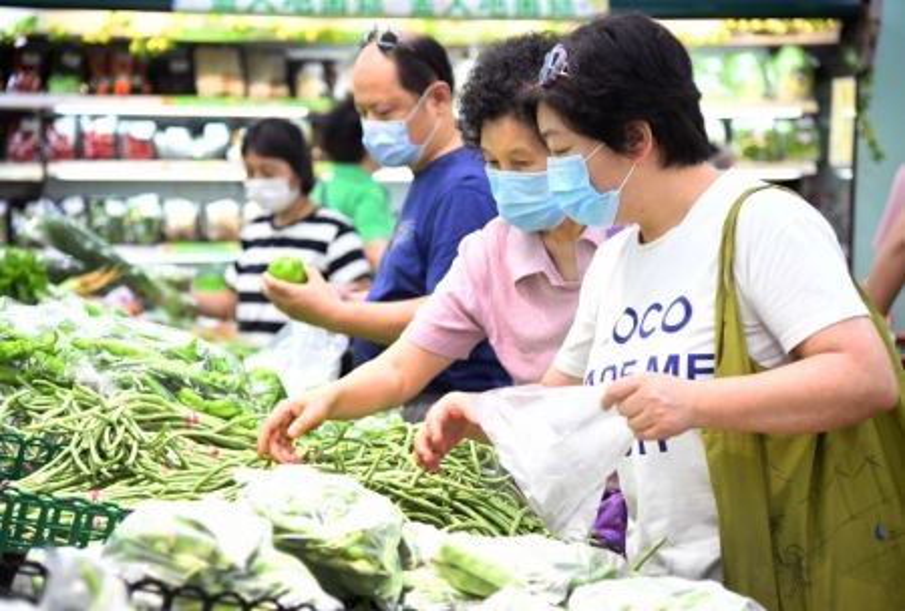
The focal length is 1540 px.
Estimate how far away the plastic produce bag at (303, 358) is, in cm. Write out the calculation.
Edges: (275, 335), (334, 379)
True size: about 23.3 cm
Size in the image = sqrt((334 - 275)^2 + (379 - 335)^2) = 74 px
Distance = focal length * true size / size in the image = 1540 * 23.3 / 74 = 484.9 cm
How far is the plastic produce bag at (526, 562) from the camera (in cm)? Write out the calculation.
Edges: (412, 568), (621, 566)
True size: about 27.7 cm
Size in the image = sqrt((621 - 412)^2 + (568 - 566)^2) = 209 px
Distance = focal length * true size / size in the image = 1540 * 27.7 / 209 = 204.1 cm
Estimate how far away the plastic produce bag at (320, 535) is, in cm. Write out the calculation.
Edges: (238, 493), (403, 586)
True size: about 23.0 cm
Size in the image = sqrt((403 - 238)^2 + (586 - 493)^2) = 189 px
Distance = focal length * true size / size in the image = 1540 * 23.0 / 189 = 187.4 cm
